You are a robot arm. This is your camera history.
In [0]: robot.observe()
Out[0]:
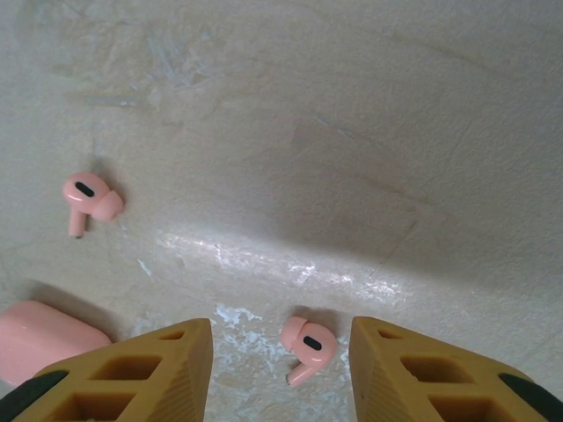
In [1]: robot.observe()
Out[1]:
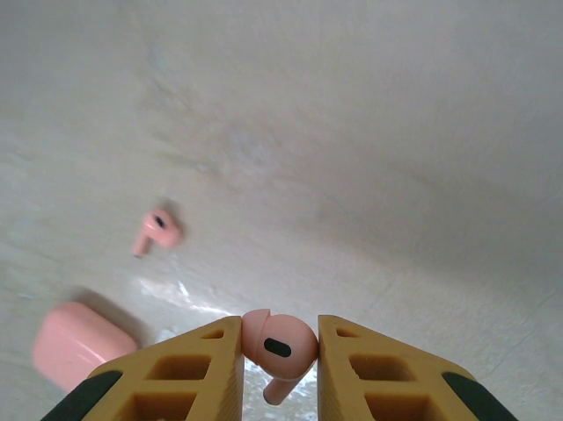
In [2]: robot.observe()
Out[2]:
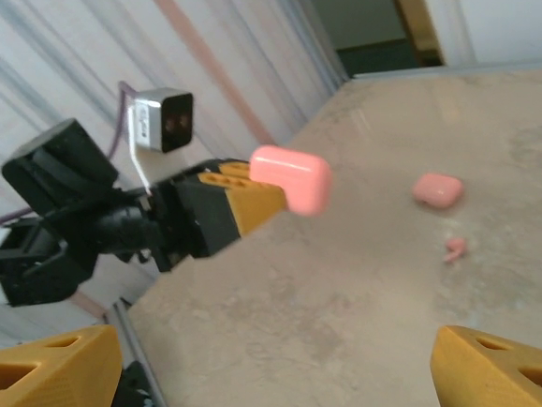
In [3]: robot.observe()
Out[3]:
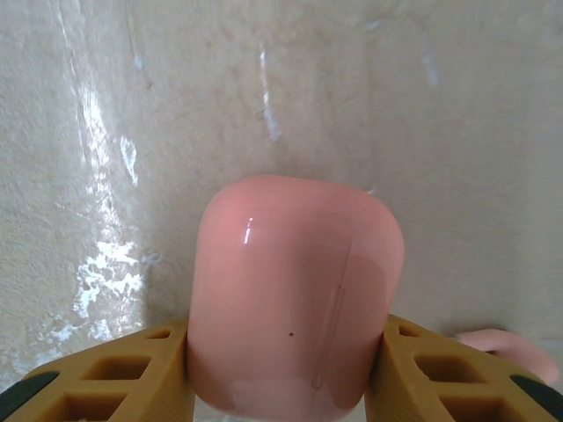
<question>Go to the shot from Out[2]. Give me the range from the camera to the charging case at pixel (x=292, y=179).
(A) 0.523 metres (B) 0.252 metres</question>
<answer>B</answer>
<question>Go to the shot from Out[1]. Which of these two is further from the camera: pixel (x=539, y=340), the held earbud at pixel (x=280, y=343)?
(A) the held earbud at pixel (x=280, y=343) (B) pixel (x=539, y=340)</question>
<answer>B</answer>
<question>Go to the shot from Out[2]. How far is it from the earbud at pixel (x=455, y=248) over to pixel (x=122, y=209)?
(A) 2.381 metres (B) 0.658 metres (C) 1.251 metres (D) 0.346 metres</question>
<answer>D</answer>
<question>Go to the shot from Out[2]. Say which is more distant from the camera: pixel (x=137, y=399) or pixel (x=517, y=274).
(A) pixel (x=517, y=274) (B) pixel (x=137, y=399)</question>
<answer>B</answer>
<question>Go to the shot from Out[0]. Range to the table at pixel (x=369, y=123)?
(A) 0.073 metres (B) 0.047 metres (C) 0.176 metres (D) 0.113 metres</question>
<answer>D</answer>
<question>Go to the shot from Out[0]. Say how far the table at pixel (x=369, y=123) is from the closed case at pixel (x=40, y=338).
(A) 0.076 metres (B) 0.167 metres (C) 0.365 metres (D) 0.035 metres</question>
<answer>B</answer>
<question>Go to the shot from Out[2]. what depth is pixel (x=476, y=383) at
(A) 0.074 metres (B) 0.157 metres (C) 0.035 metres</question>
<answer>A</answer>
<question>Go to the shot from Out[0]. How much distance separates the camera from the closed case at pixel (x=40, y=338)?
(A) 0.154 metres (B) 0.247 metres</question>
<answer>A</answer>
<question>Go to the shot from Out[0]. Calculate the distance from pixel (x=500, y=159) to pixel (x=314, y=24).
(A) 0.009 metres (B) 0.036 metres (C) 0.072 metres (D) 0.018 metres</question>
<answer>C</answer>
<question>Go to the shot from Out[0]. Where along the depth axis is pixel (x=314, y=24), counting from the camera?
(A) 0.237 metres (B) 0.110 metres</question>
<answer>B</answer>
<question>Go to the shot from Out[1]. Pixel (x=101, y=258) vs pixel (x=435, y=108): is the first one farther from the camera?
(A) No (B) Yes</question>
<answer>B</answer>
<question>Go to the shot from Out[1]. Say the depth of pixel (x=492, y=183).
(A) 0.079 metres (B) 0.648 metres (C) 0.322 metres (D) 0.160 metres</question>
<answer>D</answer>
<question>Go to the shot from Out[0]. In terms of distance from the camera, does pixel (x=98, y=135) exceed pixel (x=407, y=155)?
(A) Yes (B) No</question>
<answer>A</answer>
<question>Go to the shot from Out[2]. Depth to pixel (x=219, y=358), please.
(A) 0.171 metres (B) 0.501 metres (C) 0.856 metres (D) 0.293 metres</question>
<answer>B</answer>
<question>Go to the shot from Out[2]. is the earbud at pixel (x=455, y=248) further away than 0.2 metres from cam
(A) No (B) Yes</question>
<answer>B</answer>
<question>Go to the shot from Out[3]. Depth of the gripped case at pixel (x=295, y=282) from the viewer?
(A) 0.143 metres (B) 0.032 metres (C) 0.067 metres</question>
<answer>C</answer>
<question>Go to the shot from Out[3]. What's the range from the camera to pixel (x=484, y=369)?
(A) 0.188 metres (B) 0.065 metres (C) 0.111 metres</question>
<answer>B</answer>
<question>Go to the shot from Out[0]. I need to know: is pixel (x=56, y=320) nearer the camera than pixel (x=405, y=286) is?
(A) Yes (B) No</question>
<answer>B</answer>
